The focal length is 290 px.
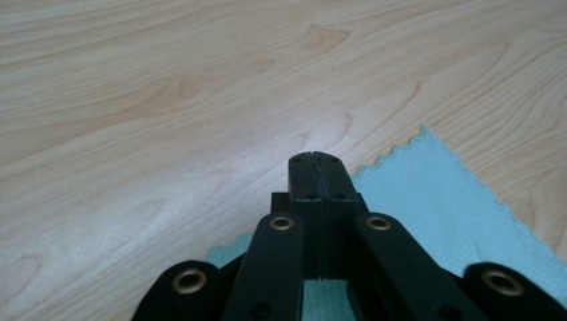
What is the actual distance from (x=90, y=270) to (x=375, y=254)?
0.12 meters

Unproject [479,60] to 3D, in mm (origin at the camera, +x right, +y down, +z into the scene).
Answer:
(154, -79, 226)

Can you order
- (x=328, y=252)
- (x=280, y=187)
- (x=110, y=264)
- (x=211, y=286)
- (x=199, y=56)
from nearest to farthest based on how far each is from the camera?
1. (x=211, y=286)
2. (x=328, y=252)
3. (x=110, y=264)
4. (x=280, y=187)
5. (x=199, y=56)

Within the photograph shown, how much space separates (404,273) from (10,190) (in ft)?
0.53

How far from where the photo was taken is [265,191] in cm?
14.8

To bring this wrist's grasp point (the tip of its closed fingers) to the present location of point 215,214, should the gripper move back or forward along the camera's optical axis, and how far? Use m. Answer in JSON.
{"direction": "forward", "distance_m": 0.025}

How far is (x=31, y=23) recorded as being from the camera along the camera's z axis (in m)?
0.17

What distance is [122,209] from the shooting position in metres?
0.13

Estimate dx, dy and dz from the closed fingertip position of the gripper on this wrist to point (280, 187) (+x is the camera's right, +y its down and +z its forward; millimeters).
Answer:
(-11, 7, 37)

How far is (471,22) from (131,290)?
0.31m

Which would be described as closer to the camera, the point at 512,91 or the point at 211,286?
the point at 211,286

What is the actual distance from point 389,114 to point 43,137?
0.631 feet

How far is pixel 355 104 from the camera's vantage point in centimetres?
18.4

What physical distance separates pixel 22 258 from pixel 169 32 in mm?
145

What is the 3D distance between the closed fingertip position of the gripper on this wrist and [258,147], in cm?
5.3

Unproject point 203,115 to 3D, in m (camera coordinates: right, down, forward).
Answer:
(-0.045, -0.025, 0.163)

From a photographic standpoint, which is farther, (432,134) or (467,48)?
(467,48)

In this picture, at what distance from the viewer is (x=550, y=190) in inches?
6.99

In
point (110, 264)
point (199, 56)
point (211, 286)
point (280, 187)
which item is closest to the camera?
point (211, 286)

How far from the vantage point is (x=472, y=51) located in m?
0.23

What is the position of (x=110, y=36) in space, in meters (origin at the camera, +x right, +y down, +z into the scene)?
(-0.107, -0.077, 0.178)

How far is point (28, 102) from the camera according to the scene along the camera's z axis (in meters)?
0.15

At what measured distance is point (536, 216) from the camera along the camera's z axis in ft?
0.55

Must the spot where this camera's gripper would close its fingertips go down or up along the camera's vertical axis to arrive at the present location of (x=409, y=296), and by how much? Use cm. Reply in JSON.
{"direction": "down", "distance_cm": 1.6}

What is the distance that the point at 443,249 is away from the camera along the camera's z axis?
0.488 ft

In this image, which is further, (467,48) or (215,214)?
(467,48)

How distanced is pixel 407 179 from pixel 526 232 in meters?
0.07
